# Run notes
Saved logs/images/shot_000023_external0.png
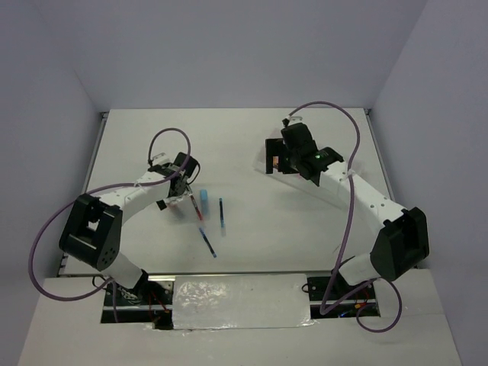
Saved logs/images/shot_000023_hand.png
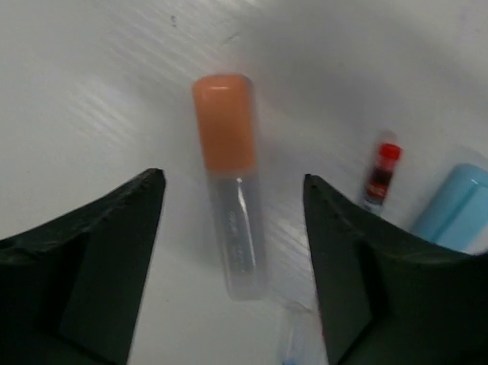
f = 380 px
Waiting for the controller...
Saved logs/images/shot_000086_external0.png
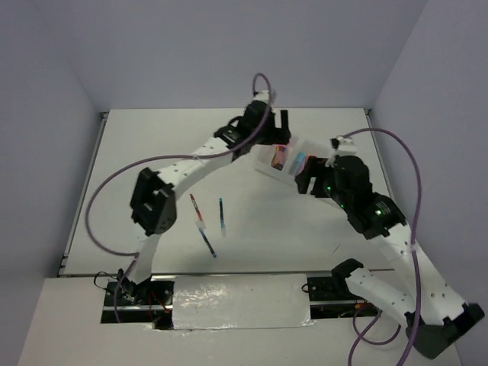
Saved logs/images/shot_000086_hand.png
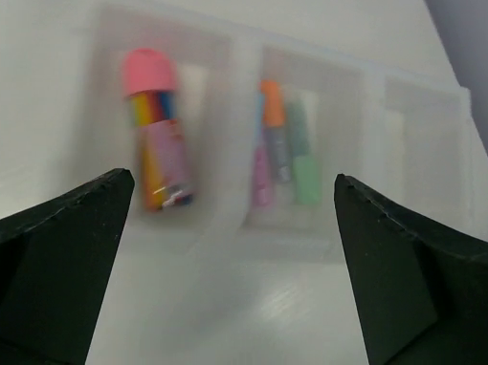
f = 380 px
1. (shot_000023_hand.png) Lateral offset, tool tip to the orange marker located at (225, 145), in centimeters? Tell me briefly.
Should be 0.3 cm left.
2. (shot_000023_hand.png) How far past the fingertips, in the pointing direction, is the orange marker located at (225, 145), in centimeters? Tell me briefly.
2.1 cm from the fingertips.
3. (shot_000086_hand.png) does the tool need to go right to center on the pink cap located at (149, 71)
no
